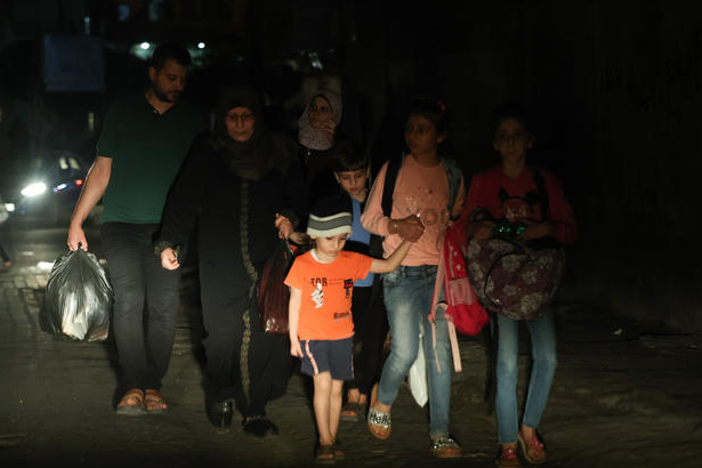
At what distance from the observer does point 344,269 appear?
38.4 ft

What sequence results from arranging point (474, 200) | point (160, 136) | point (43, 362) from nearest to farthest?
point (474, 200) → point (160, 136) → point (43, 362)

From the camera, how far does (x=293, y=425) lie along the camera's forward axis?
1346 cm

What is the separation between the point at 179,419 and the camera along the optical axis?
13520 millimetres

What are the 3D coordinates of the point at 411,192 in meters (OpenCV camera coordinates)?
(0.34, -0.23, 11.96)

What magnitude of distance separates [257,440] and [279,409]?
1.77 metres

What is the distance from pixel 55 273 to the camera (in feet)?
47.4

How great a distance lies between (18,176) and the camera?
157 ft

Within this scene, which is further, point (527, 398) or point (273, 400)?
point (273, 400)

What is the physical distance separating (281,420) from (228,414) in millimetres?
797

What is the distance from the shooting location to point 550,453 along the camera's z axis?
1220 cm

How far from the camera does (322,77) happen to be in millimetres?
25937

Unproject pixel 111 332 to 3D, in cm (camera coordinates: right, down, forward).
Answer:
(-225, 93, 2021)

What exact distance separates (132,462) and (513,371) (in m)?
2.09

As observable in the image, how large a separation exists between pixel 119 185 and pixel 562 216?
11.2 ft

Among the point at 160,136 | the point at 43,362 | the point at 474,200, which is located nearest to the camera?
the point at 474,200

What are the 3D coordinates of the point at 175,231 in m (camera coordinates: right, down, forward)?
(-1.05, -0.02, 12.83)

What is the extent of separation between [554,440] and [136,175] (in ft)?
10.3

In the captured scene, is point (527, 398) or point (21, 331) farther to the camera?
point (21, 331)

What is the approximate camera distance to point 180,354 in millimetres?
17949

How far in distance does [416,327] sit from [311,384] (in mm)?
3789

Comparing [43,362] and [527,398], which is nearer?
[527,398]

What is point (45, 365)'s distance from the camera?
55.0ft
